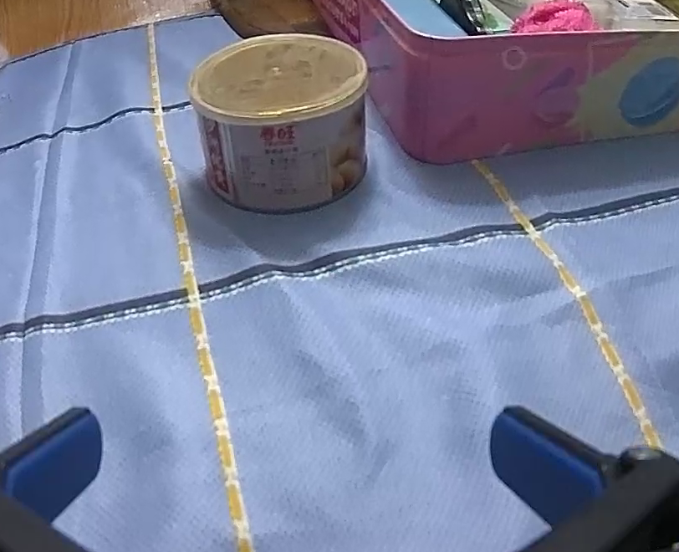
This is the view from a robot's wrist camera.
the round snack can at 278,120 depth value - 24 centimeters
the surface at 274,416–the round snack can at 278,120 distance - 12 centimeters
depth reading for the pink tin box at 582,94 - 29 centimeters
